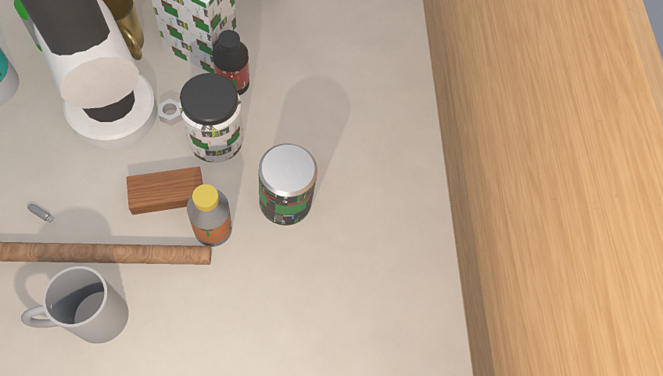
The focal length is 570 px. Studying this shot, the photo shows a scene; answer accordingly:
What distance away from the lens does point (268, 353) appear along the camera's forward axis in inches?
28.62

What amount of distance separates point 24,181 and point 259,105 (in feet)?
1.128

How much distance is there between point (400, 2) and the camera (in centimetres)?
98.8

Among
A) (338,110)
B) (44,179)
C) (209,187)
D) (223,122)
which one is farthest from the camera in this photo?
(338,110)

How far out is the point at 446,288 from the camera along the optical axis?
787mm

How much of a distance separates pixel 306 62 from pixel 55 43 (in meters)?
0.387

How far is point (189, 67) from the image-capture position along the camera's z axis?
0.889 metres

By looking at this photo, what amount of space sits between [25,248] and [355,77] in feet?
1.741

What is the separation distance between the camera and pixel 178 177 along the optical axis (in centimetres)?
78.5

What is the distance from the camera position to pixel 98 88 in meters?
0.700

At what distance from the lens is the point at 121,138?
79.6 centimetres

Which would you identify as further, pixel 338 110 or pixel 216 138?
pixel 338 110

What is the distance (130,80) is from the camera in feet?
2.354

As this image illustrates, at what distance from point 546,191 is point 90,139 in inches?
23.60

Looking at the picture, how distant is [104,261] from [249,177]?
0.224 m

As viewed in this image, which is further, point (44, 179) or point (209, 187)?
point (44, 179)

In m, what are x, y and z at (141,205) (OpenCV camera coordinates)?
(-0.254, 0.023, 0.763)

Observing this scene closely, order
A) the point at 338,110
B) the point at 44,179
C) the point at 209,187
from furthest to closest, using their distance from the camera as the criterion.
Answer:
the point at 338,110
the point at 44,179
the point at 209,187

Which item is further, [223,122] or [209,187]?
[223,122]

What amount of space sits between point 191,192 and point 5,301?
0.265 meters

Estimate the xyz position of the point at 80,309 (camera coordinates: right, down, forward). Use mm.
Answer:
(-316, 152, 721)

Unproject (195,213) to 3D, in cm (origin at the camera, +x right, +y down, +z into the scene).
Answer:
(-16.6, 3.1, 69.7)

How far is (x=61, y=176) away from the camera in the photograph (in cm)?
79.4
